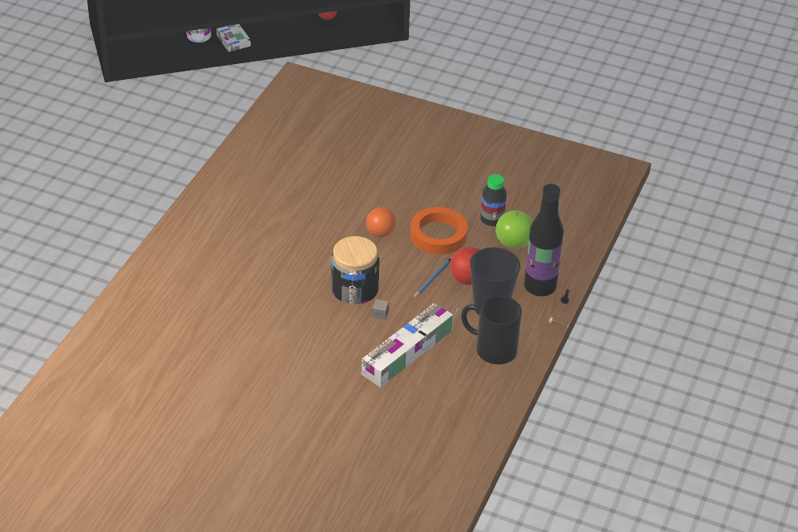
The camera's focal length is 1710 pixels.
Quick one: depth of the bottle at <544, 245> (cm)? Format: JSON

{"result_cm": 304}

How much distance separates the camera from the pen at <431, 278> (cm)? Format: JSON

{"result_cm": 314}

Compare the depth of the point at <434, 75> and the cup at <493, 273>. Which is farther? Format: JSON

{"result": "point at <434, 75>"}

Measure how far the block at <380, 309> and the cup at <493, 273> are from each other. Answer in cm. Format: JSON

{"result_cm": 22}

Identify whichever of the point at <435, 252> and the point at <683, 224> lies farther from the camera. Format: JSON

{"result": "point at <683, 224>"}

